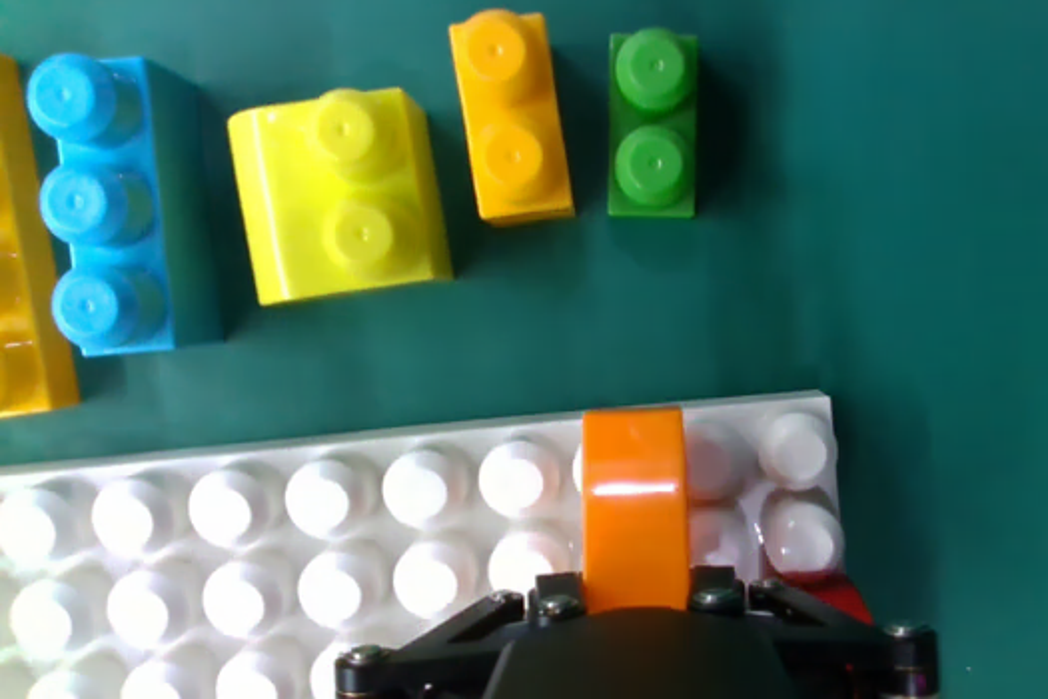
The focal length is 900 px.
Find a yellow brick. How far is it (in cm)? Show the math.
Position in the image: (334, 166)
Opposite edges: (244, 210), (435, 177)
Apparent size = √((435 - 244)² + (210 - 177)²) = 194 px
Physical size ≈ 6.3 cm
Depth = focal length × physical size / apparent size = 900 × 6.3 / 194 = 29.2 cm
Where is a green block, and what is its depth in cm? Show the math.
Position in the image: (653, 52)
Opposite edges: (653, 28), (653, 216)
Apparent size = 216 - 28 = 188 px
Physical size ≈ 6.2 cm
Depth = focal length × physical size / apparent size = 900 × 6.2 / 188 = 29.7 cm
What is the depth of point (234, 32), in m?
0.330
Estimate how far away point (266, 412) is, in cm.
33.9
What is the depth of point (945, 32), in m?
0.339
